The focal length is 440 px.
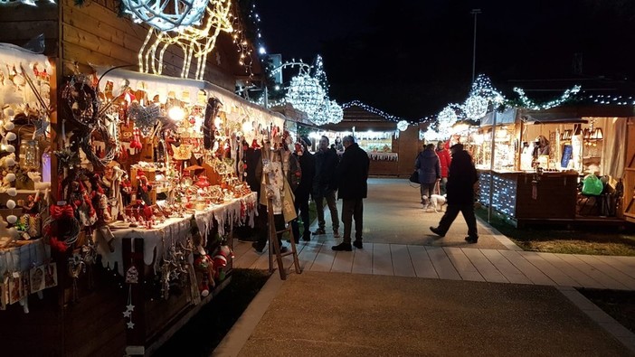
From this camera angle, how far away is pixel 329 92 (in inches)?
1225

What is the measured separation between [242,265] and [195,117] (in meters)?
2.69

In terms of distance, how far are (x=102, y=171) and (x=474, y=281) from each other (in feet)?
16.1

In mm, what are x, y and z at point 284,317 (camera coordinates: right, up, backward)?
(-364, -1538, -4867)

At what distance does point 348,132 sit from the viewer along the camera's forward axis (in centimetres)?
2527

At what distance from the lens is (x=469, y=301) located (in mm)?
5398

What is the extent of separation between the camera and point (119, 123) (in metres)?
4.14

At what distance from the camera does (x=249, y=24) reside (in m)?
6.96

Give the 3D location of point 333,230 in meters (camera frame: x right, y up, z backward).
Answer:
(0.33, -1.10, -9.23)

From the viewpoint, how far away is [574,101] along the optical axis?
10047mm

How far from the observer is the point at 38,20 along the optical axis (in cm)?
324

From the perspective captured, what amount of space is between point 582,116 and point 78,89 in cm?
1032

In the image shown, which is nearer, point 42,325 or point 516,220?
point 42,325

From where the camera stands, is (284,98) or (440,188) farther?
(440,188)

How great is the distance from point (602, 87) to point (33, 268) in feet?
67.6

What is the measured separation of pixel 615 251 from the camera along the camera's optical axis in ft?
26.3

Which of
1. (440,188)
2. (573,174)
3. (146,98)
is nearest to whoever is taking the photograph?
(146,98)

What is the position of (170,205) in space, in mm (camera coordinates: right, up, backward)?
(-1488, -275, -4465)

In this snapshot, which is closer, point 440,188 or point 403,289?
point 403,289

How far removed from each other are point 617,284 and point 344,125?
64.6 ft

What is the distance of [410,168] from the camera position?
2509cm

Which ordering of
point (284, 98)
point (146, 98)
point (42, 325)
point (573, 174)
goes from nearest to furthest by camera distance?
1. point (42, 325)
2. point (146, 98)
3. point (573, 174)
4. point (284, 98)

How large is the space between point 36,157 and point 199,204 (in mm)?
1851
